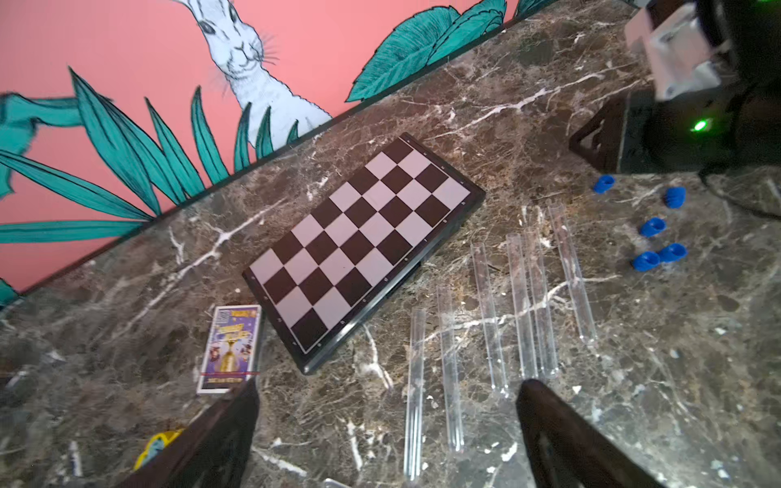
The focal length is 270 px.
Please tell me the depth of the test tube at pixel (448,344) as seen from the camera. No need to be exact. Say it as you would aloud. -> thirty centimetres
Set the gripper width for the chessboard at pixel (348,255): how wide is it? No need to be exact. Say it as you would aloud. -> fourteen centimetres
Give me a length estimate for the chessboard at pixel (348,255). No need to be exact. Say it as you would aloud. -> twenty-eight centimetres
